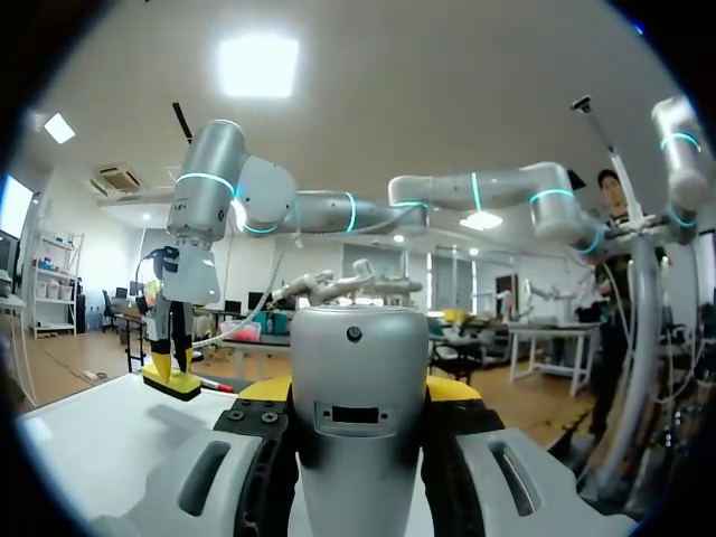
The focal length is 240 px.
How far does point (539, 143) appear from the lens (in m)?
1.70

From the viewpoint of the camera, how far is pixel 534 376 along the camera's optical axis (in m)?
2.60

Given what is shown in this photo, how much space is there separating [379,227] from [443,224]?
158.81 inches

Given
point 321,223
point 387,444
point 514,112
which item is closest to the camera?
point 387,444

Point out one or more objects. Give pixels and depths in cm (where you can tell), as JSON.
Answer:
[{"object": "probe", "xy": [358, 415], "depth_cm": 7.0}, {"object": "eraser", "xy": [171, 384]}, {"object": "board", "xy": [91, 449]}]

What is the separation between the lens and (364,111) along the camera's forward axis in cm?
174.7

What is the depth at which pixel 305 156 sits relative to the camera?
96.03 inches

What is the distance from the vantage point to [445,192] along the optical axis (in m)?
0.54

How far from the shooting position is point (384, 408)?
0.07 m

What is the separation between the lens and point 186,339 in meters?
0.29

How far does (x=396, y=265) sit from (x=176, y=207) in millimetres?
5007

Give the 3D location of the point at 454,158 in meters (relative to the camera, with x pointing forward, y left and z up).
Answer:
(2.329, -1.044, 1.356)

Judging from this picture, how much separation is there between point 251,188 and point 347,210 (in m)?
0.22

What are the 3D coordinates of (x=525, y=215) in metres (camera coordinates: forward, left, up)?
(3.408, -2.877, 1.093)

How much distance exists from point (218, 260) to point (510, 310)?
6372 millimetres

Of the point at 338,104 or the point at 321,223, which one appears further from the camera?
the point at 338,104

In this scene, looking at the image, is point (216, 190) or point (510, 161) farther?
point (510, 161)

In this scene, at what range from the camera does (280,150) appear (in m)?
2.29
